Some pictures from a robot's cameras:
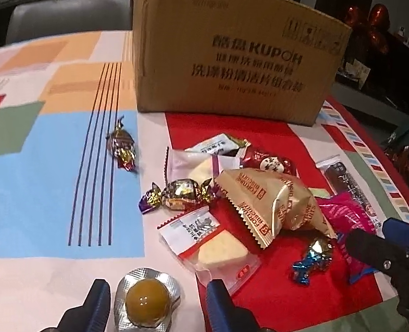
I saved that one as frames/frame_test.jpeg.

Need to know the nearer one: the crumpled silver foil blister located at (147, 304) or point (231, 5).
the crumpled silver foil blister located at (147, 304)
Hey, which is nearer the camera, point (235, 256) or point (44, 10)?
point (235, 256)
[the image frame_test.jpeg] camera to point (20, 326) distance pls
9.6 cm
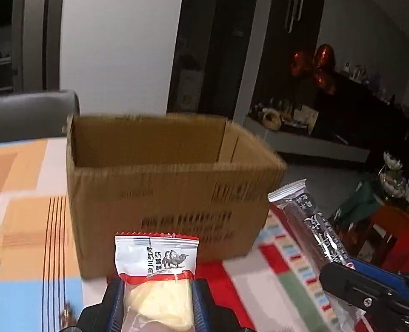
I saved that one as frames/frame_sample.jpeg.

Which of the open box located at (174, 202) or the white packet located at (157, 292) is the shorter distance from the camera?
the white packet
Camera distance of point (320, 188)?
242.4 cm
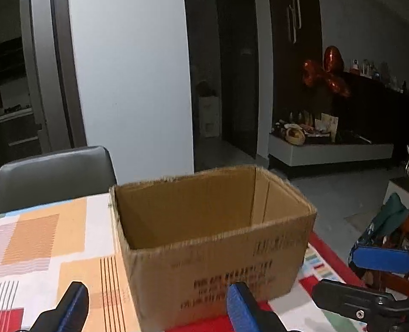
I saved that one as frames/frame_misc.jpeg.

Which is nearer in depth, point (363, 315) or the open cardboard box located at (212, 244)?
point (363, 315)
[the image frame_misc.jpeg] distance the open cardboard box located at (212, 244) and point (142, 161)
127.0 cm
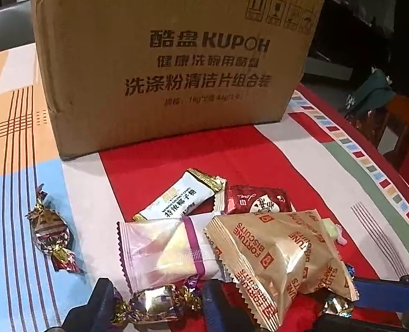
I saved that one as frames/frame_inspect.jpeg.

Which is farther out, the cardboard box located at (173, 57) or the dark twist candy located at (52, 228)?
the cardboard box
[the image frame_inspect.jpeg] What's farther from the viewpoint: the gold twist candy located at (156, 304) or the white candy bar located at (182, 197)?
the white candy bar
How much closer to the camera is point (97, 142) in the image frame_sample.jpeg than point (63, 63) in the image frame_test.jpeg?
5.3 cm
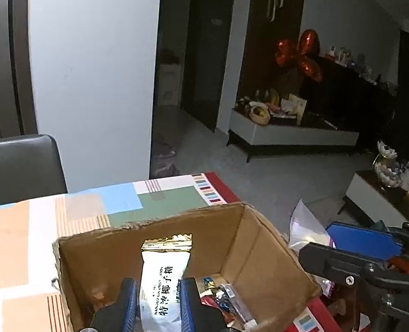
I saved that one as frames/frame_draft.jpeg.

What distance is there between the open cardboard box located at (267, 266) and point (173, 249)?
21.4 cm
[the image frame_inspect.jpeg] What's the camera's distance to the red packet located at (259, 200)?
16.3 cm
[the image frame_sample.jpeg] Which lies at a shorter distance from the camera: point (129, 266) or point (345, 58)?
point (129, 266)
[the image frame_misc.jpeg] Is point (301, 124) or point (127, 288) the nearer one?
point (127, 288)
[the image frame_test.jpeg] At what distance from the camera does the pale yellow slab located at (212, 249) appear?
15.5 cm
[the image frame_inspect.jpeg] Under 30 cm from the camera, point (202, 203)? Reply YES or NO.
YES
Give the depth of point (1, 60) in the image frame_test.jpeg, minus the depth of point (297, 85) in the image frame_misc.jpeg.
-209.4 cm
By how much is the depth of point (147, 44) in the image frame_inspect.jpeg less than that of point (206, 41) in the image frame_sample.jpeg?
326.6 cm
